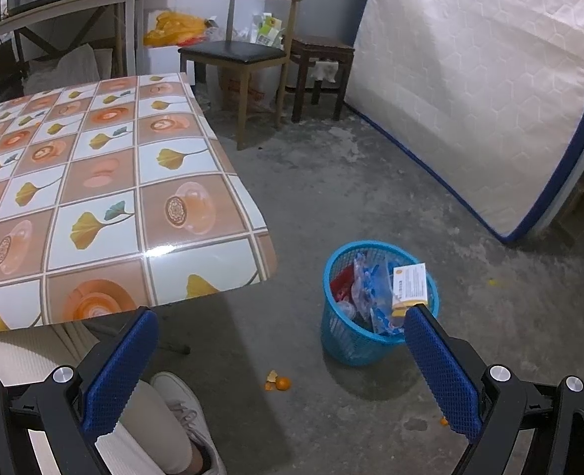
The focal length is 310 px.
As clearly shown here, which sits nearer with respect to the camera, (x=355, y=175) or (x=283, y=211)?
(x=283, y=211)

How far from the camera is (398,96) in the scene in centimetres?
145.5

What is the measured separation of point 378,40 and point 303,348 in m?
1.69

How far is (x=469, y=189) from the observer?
1210 mm

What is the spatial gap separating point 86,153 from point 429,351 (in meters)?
0.44

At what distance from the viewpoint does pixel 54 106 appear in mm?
457

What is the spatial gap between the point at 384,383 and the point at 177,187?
638mm

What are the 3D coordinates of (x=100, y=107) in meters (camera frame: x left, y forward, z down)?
(0.359, 0.454, -0.241)

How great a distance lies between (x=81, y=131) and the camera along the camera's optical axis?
38.5 cm

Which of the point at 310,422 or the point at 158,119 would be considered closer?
the point at 158,119

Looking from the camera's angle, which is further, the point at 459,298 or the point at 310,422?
the point at 459,298

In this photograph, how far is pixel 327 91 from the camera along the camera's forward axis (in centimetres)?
183.1

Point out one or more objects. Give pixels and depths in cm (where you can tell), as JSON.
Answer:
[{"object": "orange-and-white box", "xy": [410, 290], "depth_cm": 57.7}, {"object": "mattress", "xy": [488, 63], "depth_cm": 95.0}, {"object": "blue plastic trash basket", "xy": [354, 342]}]

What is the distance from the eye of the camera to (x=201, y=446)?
0.43 m

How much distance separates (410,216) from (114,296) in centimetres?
110.3

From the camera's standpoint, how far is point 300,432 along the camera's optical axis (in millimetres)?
557

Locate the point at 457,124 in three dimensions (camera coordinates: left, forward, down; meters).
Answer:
(-0.758, 1.182, -0.507)

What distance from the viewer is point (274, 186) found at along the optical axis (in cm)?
112.8
